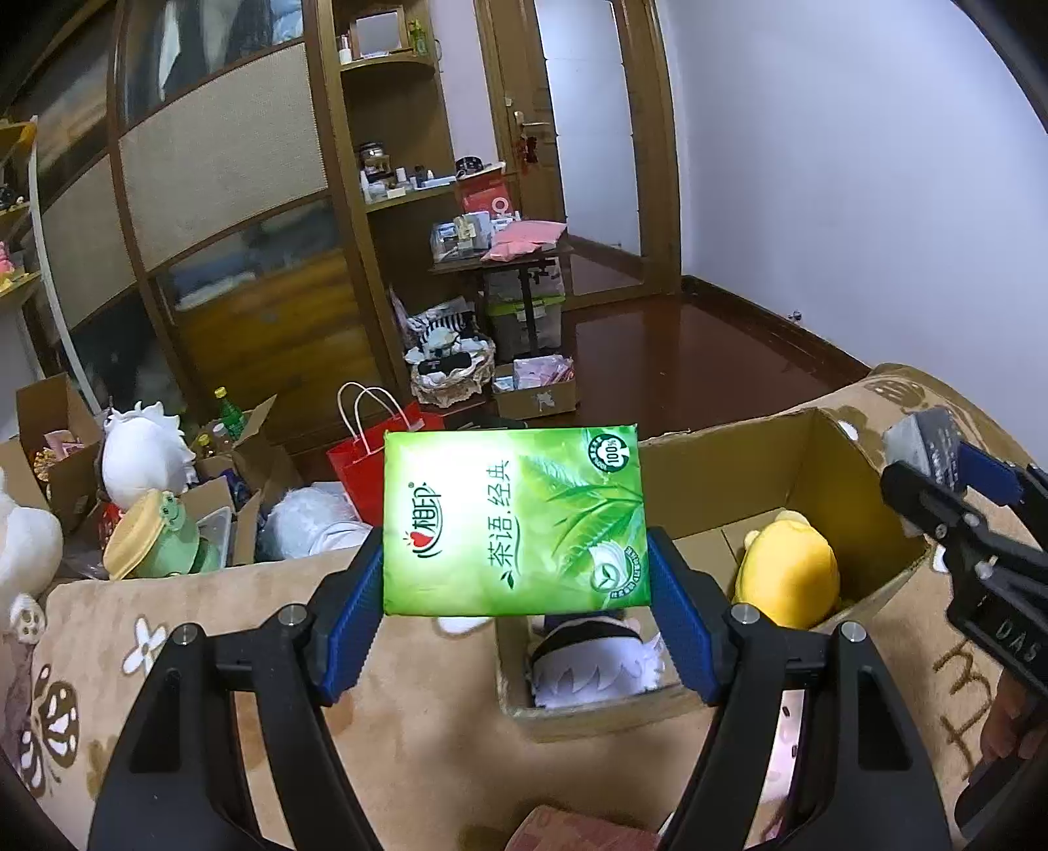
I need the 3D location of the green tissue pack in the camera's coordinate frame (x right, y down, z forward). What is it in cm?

(0.0, 2.3, 9.9)

